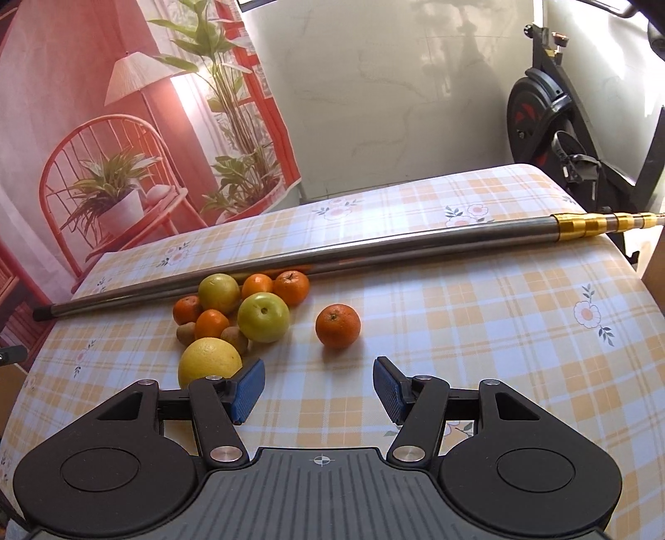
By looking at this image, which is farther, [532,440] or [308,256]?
[308,256]

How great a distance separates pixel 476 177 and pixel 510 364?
316mm

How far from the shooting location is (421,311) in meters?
0.266

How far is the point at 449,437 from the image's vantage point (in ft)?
0.594

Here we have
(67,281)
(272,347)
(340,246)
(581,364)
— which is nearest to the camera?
(581,364)

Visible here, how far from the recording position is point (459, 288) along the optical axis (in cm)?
27.0

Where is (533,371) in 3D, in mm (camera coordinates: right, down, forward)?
(165, 62, 190)

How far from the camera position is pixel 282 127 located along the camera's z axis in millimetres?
1111

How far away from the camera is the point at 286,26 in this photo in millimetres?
910

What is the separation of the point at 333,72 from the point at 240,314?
1.215 metres

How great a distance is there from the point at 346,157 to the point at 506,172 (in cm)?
103.7

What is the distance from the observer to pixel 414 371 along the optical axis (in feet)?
0.751

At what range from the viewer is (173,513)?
0.127ft

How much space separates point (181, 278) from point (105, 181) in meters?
0.563

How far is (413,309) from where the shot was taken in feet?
0.888

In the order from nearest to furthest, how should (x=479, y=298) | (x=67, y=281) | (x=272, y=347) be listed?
(x=479, y=298) < (x=272, y=347) < (x=67, y=281)

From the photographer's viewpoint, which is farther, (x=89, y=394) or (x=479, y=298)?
(x=89, y=394)

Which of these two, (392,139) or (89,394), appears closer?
(89,394)

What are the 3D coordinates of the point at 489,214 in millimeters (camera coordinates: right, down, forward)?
(208, -92, 329)

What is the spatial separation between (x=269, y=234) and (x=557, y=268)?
1.210 ft

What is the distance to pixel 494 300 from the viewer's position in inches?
9.74

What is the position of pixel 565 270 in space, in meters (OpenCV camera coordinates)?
(0.247, -0.020, 0.238)

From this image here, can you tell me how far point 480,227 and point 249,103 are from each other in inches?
39.36
